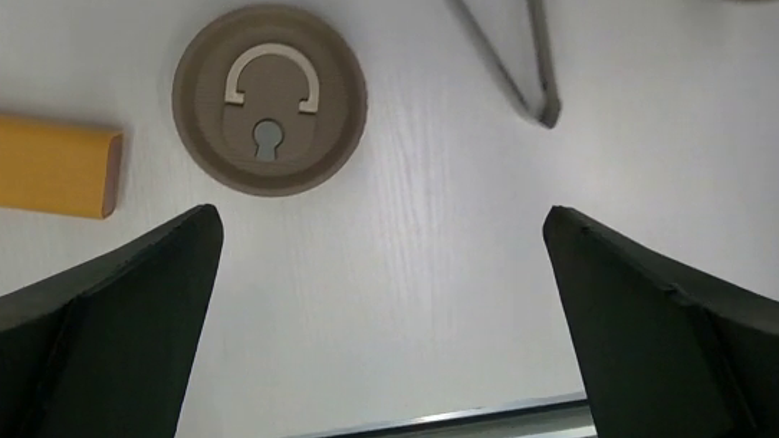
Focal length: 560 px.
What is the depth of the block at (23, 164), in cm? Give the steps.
Actual span: about 5.2 cm
Opposite edges: (18, 208), (29, 117)
Span in the image = sqrt((29 - 18)^2 + (208 - 117)^2) = 92 px
Distance from the camera = focal length * actual span / span in the image = 560 * 5.2 / 92 = 31.7 cm
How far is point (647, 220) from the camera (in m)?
0.396
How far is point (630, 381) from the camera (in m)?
0.103
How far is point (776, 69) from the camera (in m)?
0.394
